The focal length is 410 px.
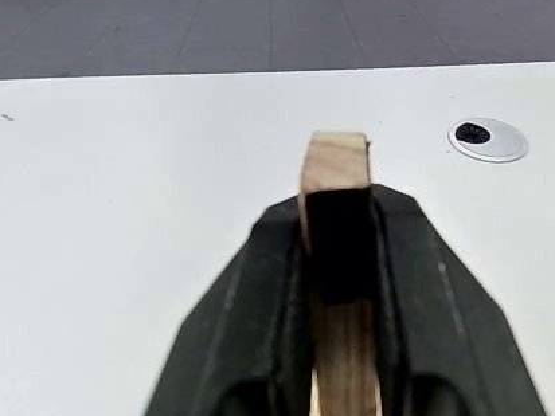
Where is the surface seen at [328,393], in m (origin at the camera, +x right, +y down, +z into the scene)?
(0.012, 0.041, 0.093)

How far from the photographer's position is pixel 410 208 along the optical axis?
3.00 inches

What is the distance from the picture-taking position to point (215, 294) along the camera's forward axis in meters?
0.066

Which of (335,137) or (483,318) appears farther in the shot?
(335,137)

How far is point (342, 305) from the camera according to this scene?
78 millimetres

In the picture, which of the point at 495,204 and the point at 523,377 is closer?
the point at 523,377

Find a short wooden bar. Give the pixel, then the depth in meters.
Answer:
(339,246), 0.073 meters

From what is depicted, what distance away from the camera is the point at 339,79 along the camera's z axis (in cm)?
34.9

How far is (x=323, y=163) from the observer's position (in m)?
0.078

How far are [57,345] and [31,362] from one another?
1.1 centimetres

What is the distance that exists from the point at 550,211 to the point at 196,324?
0.779ft

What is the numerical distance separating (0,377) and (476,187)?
0.263 metres

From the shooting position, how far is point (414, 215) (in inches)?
2.92

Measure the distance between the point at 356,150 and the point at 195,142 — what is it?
236 millimetres

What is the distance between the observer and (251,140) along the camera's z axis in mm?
299

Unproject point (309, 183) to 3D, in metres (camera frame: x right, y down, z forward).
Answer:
(0.006, -0.005, 0.073)

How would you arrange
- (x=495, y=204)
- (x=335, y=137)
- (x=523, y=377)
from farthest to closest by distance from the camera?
(x=495, y=204)
(x=335, y=137)
(x=523, y=377)

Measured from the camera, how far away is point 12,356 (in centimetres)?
20.0
